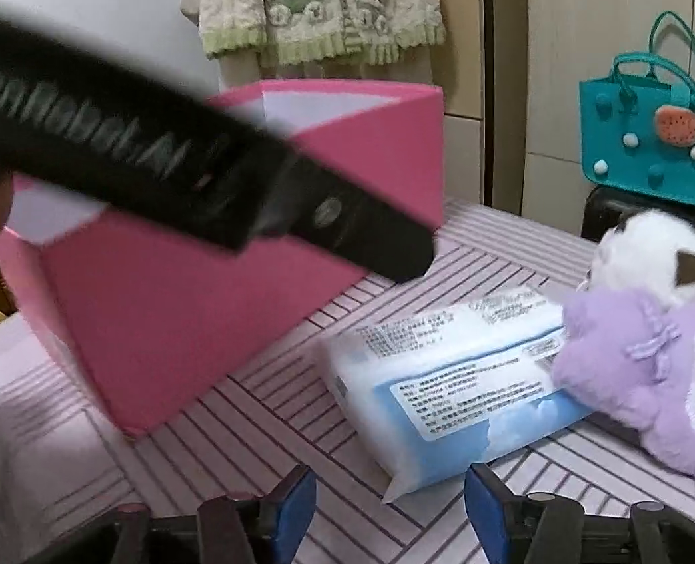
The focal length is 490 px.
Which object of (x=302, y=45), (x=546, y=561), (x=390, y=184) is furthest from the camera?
(x=302, y=45)

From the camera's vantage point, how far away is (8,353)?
307mm

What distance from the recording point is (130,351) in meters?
0.208

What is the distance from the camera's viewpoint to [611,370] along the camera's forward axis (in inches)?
6.83

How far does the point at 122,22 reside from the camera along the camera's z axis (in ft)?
4.142

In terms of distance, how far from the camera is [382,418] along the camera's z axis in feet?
0.621

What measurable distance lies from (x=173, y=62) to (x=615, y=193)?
1329 millimetres

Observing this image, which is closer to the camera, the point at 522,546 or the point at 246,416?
the point at 522,546

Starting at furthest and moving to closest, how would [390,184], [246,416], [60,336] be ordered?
[390,184] → [246,416] → [60,336]

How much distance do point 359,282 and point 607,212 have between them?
0.650 meters

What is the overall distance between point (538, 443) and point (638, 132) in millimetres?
748

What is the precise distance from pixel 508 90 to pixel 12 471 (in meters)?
1.115

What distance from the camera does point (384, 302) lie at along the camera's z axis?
11.96 inches

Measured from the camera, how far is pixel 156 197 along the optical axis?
6.6 centimetres

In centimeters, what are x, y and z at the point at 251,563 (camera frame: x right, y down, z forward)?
(-1.6, 4.3, 6.7)

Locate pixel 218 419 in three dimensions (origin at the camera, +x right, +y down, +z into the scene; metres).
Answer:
(-0.064, 0.065, 0.232)

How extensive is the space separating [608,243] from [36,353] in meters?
0.368

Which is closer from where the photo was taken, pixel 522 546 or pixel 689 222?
pixel 522 546

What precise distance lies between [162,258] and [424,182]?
20.9 cm

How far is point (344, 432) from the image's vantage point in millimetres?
216

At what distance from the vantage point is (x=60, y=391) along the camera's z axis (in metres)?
0.263

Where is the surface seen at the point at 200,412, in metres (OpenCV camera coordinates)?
(-0.075, 0.063, 0.237)

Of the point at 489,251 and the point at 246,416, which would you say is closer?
the point at 246,416
